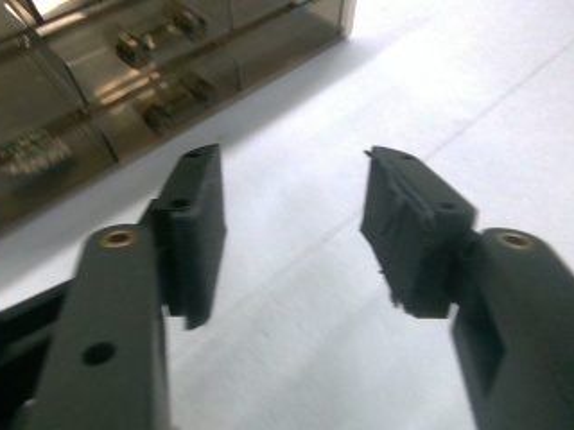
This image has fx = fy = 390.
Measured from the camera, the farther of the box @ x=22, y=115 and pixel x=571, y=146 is pixel x=571, y=146.
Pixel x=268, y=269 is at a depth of 15.3 cm.
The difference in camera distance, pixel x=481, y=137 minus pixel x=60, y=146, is 4.2 cm.
